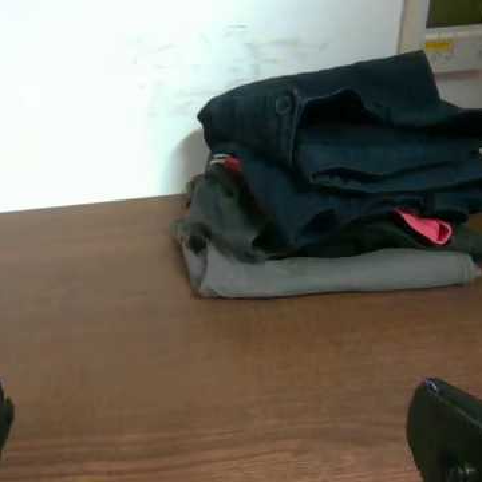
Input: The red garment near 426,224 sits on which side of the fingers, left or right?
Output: Right
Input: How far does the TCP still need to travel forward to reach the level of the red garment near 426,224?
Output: Approximately 29 centimeters
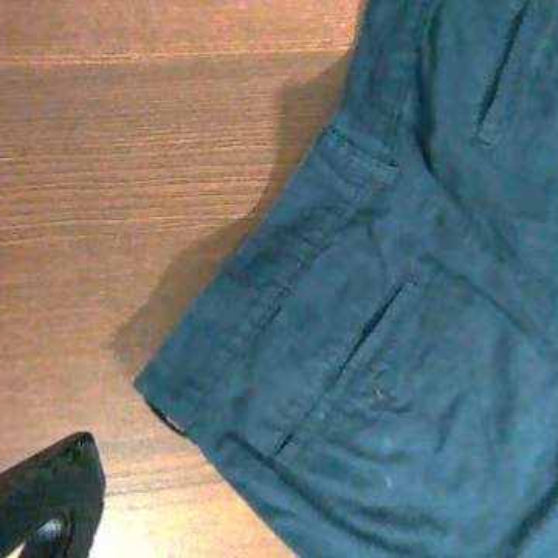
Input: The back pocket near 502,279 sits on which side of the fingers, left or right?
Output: Right
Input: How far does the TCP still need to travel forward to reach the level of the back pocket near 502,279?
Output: Approximately 23 centimeters
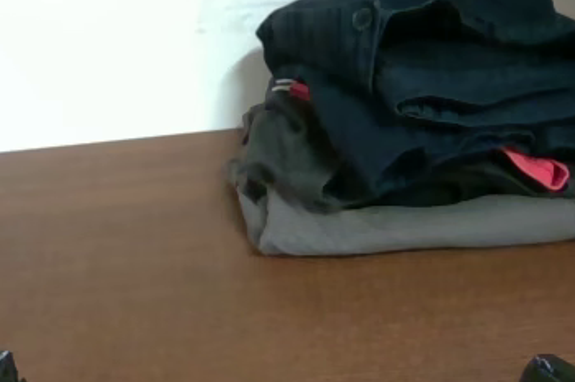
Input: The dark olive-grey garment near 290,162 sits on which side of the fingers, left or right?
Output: Right
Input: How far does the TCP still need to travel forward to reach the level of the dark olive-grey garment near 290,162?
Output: Approximately 30 centimeters
